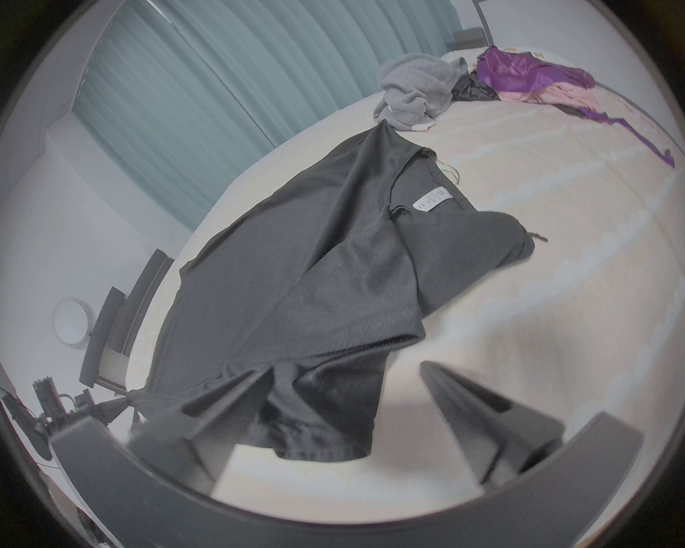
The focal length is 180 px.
I want to know how far pixel (189, 351) is from the camera. Report lengths in millimetres. Tell me briefly. Answer: 204 mm from the camera.
what is distance of pixel (296, 273) to the camera
Report lengths in millimetres. Tell me briefly. Answer: Pixel (296, 273) sits about 173 mm away.
I'm checking: pixel (403, 193) further than 400 mm from the camera? Yes or no? Answer: No.
Range to pixel (222, 320) (millimetres)? Tell me briefly. Answer: Its depth is about 200 mm.
